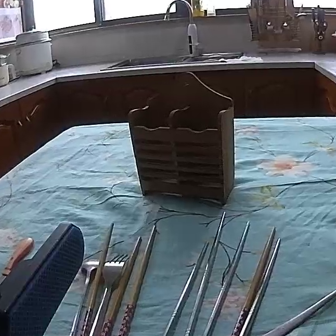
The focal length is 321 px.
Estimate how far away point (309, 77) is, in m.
1.603
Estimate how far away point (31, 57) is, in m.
1.792
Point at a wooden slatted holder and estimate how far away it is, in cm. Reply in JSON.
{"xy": [182, 159], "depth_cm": 43.1}
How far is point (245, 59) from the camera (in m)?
1.669
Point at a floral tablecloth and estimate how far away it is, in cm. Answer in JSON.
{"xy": [313, 193], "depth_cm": 43.9}
